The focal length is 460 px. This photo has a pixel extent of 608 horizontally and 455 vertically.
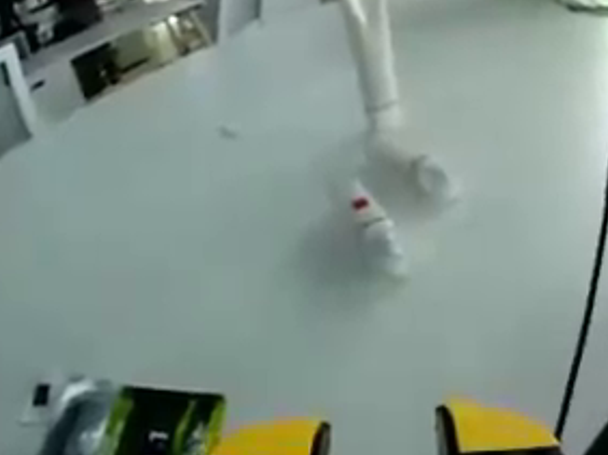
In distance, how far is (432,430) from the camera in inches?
9.56

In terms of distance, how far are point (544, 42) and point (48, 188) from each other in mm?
880

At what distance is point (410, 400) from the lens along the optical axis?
0.263m

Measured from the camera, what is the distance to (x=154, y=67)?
4032mm

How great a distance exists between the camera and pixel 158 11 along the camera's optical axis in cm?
254.3

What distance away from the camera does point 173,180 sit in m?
0.571

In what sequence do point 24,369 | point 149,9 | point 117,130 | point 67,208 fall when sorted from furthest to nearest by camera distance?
point 149,9, point 117,130, point 67,208, point 24,369

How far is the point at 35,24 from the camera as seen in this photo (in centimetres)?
336.9

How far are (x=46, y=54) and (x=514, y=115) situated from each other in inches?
113.37

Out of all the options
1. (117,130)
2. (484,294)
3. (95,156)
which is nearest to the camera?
(484,294)

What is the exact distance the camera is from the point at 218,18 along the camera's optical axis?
1645 mm

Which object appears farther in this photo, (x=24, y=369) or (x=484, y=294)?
(x=24, y=369)

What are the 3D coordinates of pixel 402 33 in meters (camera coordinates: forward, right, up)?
(0.845, 0.187, 0.389)

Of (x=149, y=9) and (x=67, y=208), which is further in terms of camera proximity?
(x=149, y=9)

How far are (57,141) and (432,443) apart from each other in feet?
3.016

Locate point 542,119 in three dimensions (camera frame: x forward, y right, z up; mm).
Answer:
(470, 274, 125)

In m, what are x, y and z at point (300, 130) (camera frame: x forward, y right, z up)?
(0.587, -0.006, 0.125)

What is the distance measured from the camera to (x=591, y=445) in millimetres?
199

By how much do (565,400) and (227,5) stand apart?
1.804 meters

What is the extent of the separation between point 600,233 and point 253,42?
0.945 metres

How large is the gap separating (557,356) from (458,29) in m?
0.738

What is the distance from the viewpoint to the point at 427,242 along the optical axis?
36.7 centimetres
